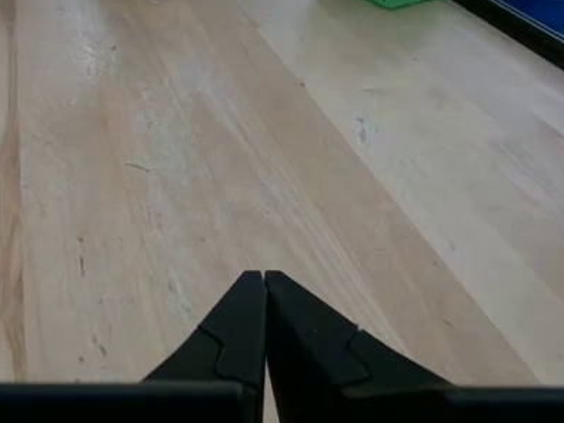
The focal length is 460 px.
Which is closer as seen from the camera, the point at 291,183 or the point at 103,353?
the point at 103,353

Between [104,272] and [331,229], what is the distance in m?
0.11

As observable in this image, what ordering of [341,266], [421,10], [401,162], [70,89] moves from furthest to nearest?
1. [421,10]
2. [401,162]
3. [70,89]
4. [341,266]

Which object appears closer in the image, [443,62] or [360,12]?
[443,62]

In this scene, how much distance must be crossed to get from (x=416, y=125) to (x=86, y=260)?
0.790ft

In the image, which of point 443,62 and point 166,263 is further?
point 443,62

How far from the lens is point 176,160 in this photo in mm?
239

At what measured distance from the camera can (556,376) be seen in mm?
203

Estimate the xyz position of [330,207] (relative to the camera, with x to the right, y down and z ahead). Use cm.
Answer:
(2.4, -0.2, 24.4)

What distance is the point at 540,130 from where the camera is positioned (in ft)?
1.23

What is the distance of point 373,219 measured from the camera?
0.25m

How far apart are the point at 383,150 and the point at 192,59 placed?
14.6cm

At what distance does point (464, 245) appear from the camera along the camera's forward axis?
25.1cm

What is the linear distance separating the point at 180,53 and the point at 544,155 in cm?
26.3

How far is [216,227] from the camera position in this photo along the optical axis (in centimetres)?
21.2

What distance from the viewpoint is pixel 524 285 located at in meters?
0.24

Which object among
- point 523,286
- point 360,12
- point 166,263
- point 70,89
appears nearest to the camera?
point 166,263

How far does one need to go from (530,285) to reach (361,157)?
10.8 cm

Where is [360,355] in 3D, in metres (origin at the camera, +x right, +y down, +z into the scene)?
(0.011, 0.020, 0.068)

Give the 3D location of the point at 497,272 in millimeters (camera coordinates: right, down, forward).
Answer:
(103, 30, 242)

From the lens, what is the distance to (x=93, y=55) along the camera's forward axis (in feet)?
0.98

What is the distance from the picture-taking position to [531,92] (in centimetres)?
43.1
